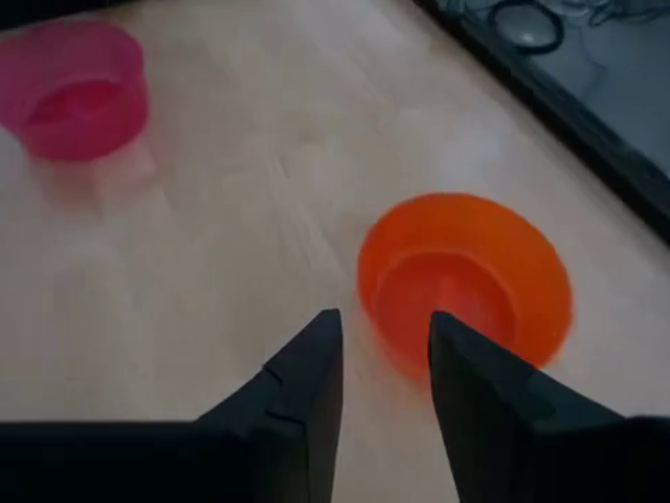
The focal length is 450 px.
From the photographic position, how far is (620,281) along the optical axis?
307mm

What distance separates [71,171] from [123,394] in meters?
0.181

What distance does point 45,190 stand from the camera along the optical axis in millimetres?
329

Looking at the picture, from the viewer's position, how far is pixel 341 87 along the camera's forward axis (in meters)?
0.400

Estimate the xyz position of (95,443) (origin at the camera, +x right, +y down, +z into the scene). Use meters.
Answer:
(-0.019, 0.016, 0.036)

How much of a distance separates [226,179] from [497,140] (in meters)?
0.220

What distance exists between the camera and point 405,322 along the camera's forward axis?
281mm

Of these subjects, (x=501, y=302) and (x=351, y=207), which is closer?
(x=501, y=302)

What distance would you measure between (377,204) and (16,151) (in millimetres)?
280

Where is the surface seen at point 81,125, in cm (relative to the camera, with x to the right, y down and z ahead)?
(-17.9, -8.9, 31.9)

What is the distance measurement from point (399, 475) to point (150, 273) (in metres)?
0.196

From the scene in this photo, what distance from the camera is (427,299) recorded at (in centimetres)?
29.0

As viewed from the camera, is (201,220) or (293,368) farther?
(201,220)

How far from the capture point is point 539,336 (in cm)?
25.2

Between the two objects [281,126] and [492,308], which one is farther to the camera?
[281,126]

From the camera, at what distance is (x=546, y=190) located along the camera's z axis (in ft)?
1.138

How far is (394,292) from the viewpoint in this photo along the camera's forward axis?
0.292m

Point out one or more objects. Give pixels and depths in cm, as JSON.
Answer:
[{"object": "orange bowl", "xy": [465, 285], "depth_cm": 29.6}]
